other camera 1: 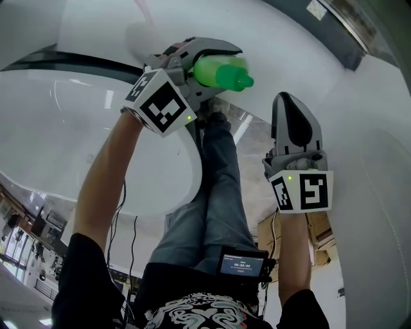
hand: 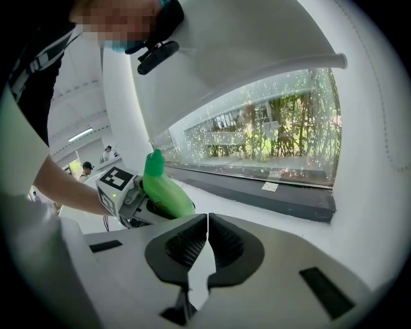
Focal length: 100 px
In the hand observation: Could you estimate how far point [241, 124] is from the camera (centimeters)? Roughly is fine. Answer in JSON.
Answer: {"value_cm": 36}
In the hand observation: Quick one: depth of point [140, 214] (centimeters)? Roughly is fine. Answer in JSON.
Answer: {"value_cm": 15}
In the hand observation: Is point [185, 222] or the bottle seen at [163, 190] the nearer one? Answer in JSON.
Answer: {"value": "point [185, 222]"}
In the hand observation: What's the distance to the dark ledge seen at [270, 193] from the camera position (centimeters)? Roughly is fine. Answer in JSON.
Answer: {"value_cm": 22}
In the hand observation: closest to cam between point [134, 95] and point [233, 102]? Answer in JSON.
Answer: {"value": "point [233, 102]"}
